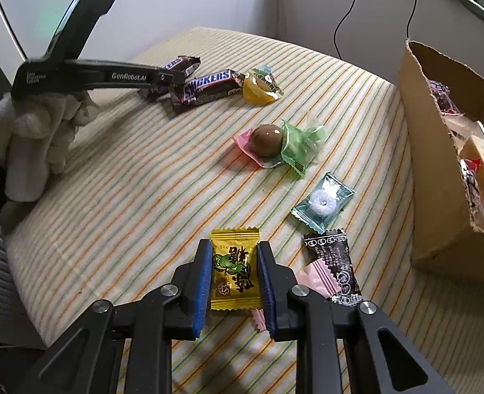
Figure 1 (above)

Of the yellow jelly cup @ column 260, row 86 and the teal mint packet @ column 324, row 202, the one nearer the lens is the teal mint packet.
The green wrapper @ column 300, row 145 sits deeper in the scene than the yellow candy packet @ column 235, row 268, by 44 mm.
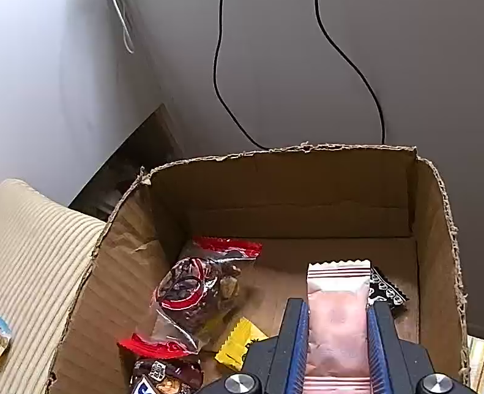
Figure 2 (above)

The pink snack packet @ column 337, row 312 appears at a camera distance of 117 mm.
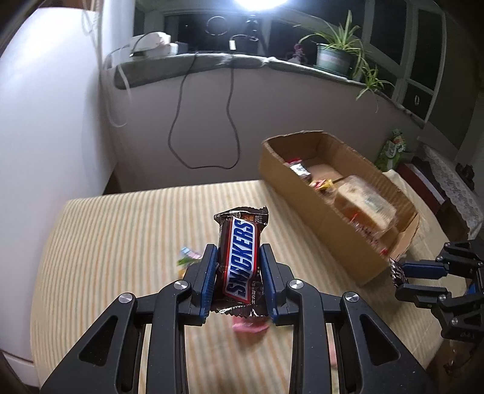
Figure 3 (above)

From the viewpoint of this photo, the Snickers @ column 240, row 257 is 108 mm away.
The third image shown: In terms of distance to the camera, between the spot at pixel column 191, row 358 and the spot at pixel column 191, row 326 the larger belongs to the spot at pixel column 191, row 326.
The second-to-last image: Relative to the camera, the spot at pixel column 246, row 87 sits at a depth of 529 mm.
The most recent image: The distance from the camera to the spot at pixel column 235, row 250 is 111 mm.
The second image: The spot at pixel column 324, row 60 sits 426 mm from the camera.
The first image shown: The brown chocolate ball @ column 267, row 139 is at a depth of 159 mm.
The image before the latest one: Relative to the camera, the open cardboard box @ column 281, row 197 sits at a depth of 211 mm.
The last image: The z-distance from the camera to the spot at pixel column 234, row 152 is 607 mm.
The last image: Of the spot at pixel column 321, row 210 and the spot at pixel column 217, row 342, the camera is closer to the spot at pixel column 217, row 342.
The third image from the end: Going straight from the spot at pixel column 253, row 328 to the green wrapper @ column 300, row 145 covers 124 mm.
